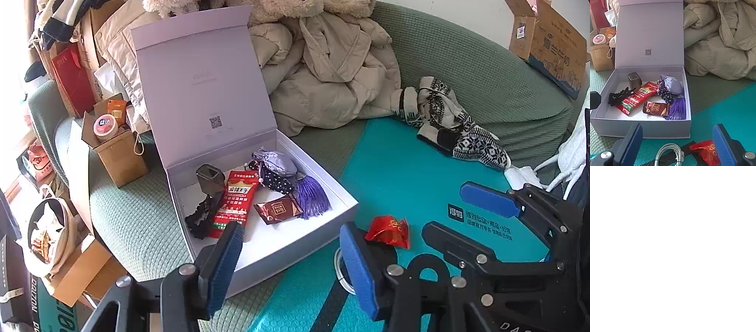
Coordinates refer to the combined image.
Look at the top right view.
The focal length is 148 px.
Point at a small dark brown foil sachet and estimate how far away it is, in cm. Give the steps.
Location: (656, 108)
Edges: (643, 107), (669, 110)
Size in the image = √((669 - 643)² + (110 - 107)²) = 26 px
Actual size ≈ 6.8 cm
Depth = focal length × actual size / size in the image = 148 × 6.8 / 26 = 38.7 cm
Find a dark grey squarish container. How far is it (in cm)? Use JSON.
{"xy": [634, 80], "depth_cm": 42.0}
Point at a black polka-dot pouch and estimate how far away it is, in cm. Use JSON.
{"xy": [666, 92], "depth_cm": 40.5}
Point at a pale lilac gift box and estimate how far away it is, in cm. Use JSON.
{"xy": [662, 128], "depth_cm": 29.0}
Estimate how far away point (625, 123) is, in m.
0.280
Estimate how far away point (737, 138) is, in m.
0.309
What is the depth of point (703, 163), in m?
0.265
